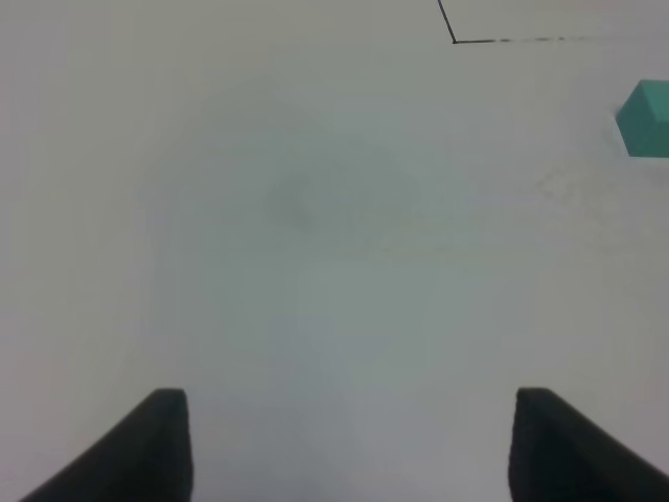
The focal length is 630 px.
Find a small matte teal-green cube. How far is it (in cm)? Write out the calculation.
Location: (642, 119)
Opposite edges: (642, 81), (642, 156)
Apparent span = 156 − 81 = 75 px
Physical span ≈ 5.4 cm
Distance = focal length × physical span ÷ apparent span = 630 × 5.4 ÷ 75 = 45.4 cm
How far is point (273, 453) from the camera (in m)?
0.340
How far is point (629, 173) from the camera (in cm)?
46.3
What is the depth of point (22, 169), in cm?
42.4
